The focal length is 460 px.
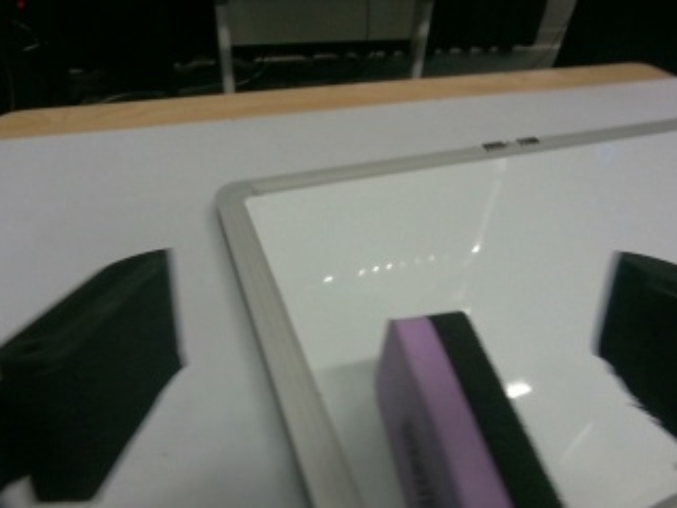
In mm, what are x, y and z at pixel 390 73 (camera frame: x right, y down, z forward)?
(231, -804, 2034)

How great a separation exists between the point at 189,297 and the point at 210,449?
8.4 centimetres

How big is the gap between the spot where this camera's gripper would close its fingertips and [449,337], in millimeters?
59

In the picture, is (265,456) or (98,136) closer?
(265,456)

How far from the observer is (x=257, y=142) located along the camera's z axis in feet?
1.192

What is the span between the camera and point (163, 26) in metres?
1.515

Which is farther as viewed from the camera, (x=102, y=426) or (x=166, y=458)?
(x=166, y=458)

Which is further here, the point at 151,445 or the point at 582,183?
the point at 582,183

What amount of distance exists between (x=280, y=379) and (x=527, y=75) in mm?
520

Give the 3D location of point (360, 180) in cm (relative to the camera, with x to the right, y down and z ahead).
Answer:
(1.5, -5.0, 31.7)

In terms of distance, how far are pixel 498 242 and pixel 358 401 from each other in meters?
0.140

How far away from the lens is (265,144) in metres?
0.362

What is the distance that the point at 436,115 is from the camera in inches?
16.55

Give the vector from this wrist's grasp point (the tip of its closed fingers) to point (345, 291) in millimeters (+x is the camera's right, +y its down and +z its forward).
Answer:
(-7, 12, 128)

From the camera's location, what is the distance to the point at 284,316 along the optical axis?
22.2 centimetres

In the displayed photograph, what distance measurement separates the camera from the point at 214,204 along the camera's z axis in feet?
0.979

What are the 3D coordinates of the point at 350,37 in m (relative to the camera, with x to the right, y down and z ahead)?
(0.044, -0.815, 1.720)

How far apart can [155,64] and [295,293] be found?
163.6 centimetres

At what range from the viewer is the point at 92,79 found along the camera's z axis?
1.653 m

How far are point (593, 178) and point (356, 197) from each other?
0.184 m

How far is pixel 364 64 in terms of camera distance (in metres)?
2.094

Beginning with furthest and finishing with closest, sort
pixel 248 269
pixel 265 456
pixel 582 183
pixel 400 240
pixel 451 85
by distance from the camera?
pixel 451 85, pixel 582 183, pixel 400 240, pixel 248 269, pixel 265 456

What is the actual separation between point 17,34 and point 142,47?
1.176 ft

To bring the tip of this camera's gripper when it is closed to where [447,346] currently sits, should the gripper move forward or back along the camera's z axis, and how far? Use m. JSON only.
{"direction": "forward", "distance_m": 0.045}

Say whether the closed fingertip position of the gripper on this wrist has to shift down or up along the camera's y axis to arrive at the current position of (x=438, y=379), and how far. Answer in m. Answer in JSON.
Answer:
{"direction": "down", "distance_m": 0.033}

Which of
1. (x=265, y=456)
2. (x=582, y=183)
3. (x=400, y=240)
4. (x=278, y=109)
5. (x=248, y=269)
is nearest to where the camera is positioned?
(x=265, y=456)

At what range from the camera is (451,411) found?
139 mm
